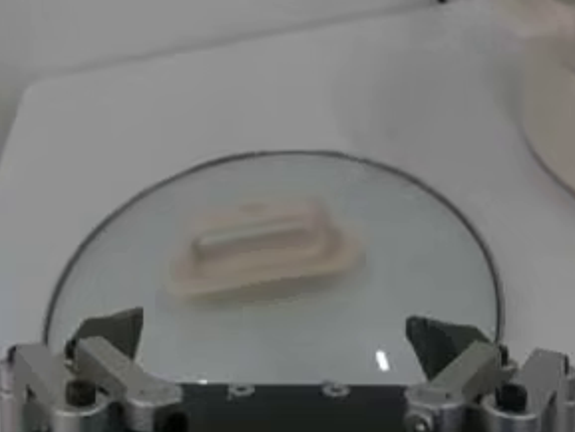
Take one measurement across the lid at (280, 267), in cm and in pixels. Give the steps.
True span ≈ 28.2 cm
Edge pixels: (68, 267), (494, 267)
Apparent span = 494 - 68 = 426 px
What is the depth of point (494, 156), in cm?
49.4
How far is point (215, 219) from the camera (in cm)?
38.8
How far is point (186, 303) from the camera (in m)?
0.413
